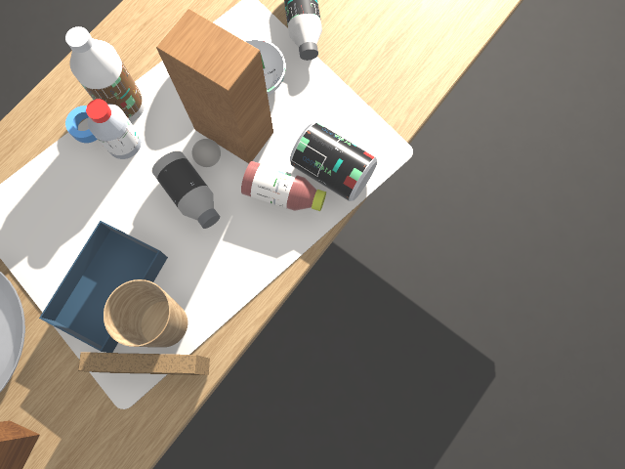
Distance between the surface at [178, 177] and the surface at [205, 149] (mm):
60
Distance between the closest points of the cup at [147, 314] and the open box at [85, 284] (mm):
11
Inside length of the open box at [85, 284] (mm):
150
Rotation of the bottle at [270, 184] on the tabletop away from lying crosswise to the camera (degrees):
19
